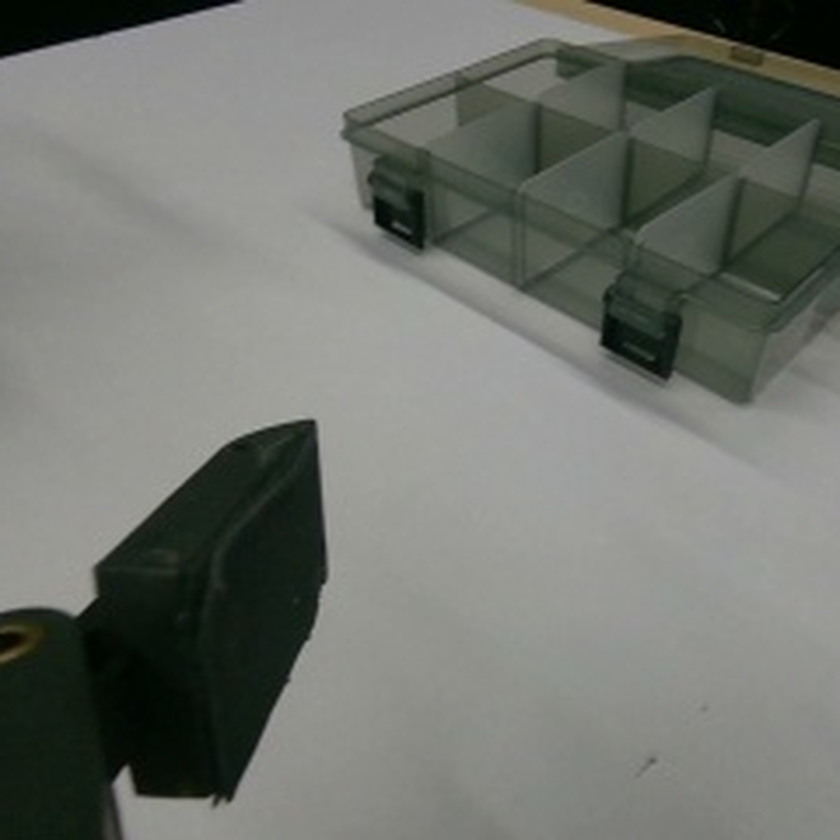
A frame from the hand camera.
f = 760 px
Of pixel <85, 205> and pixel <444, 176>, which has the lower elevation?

Pixel <85, 205>.

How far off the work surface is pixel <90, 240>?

Approximately 0.000 m.

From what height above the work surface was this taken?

Approximately 0.168 m.

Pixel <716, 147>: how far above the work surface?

Approximately 0.016 m.

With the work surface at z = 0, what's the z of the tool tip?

Approximately 0.085 m.

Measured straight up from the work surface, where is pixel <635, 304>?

Approximately 0.027 m.

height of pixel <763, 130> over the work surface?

Approximately 0.030 m.

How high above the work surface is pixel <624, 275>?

Approximately 0.033 m.

